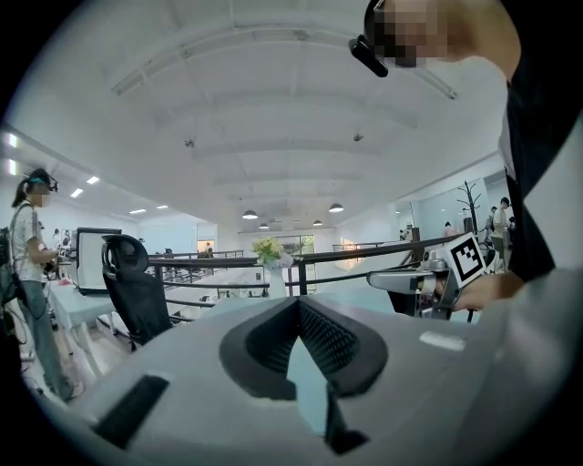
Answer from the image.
Find the difference in distance from the camera, the spot at pixel x=294, y=157 versus the spot at pixel x=304, y=136. Answer in cm.
around 72 centimeters
Find the difference in distance from the camera, the spot at pixel x=231, y=275 versus the spot at pixel x=301, y=121. Answer in cm.
around 244 centimeters
Find the difference in distance from the camera, the spot at pixel x=233, y=173 versus the spot at pixel x=178, y=203. Answer in cm.
around 131 centimeters
Given 100 centimeters, is the spot at pixel x=344, y=136 nearer the camera than that? Return a boolean.
false
